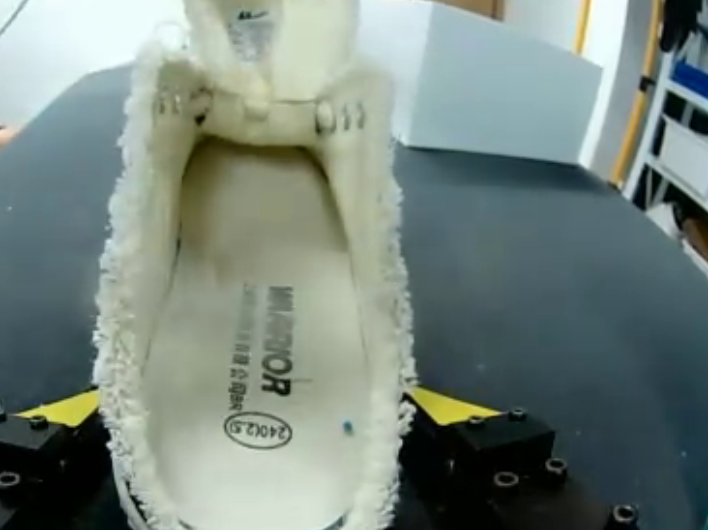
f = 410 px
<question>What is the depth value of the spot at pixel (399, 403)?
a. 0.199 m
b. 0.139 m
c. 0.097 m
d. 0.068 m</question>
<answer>c.</answer>
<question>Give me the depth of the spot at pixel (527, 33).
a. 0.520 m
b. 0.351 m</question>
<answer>b.</answer>
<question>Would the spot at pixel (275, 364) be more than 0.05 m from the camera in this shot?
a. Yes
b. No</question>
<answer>a.</answer>
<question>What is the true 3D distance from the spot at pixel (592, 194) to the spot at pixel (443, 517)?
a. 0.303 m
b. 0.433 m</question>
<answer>b.</answer>
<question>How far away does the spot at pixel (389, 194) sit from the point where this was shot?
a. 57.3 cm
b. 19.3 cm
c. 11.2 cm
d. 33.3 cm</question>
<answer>c.</answer>
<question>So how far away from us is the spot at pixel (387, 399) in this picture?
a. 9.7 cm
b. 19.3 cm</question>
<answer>a.</answer>
